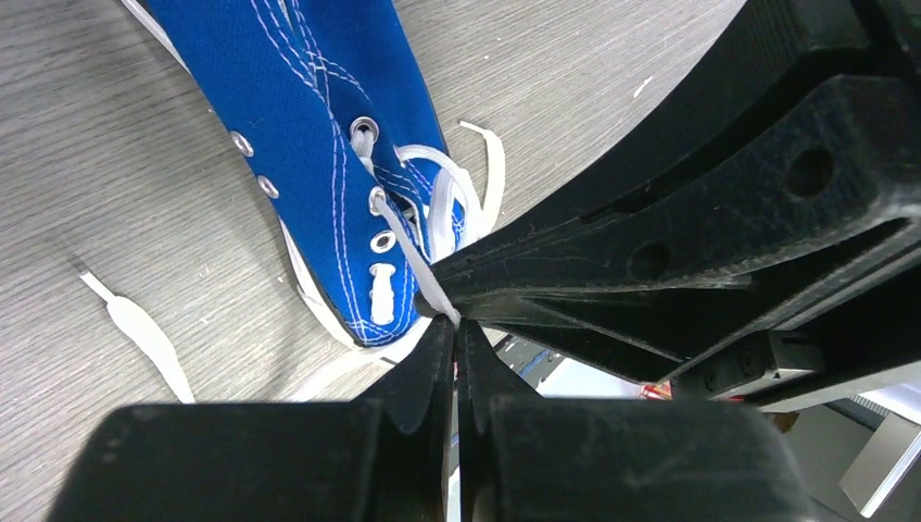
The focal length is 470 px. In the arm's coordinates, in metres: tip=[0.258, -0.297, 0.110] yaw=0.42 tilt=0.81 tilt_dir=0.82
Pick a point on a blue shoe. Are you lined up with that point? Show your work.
Blue shoe: pixel (302, 67)
Where the gripper would land if lowered straight down: (375, 269)
Error right in the image ≈ -0.020 m
Error up in the image ≈ 0.075 m
Image right, in the arm's axes = (cos(yaw), sin(yaw)) = (cos(0.42), sin(0.42)) = (0.913, 0.408)
Image up, in the arm's axes = (-sin(yaw), cos(yaw)) = (-0.408, 0.913)
Move = error right × image right + error up × image up = -0.020 × (0.913, 0.408) + 0.075 × (-0.408, 0.913) = (-0.049, 0.060) m
New position = tip + move = (0.258, -0.297) + (-0.049, 0.060) = (0.209, -0.237) m
Distance to move = √((-0.049)² + 0.060²) = 0.077 m
Lined up (within 0.02 m)? 0.077 ≥ 0.02, so no
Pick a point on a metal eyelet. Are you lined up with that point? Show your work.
Metal eyelet: pixel (363, 124)
Where the gripper would land if lowered straight down: (375, 269)
Error right in the image ≈ 0.006 m, after correcting for the viewing angle (in raw pixels, the point is left of the landing spot)
Error up in the image ≈ 0.051 m
Image right, in the arm's axes = (cos(yaw), sin(yaw)) = (cos(0.42), sin(0.42)) = (0.913, 0.408)
Image up, in the arm's axes = (-sin(yaw), cos(yaw)) = (-0.408, 0.913)
Move = error right × image right + error up × image up = 0.006 × (0.913, 0.408) + 0.051 × (-0.408, 0.913) = (-0.015, 0.049) m
New position = tip + move = (0.258, -0.297) + (-0.015, 0.049) = (0.243, -0.248) m
Distance to move = √((-0.015)² + 0.049²) = 0.051 m
Lined up (within 0.02 m)? 0.051 ≥ 0.02, so no
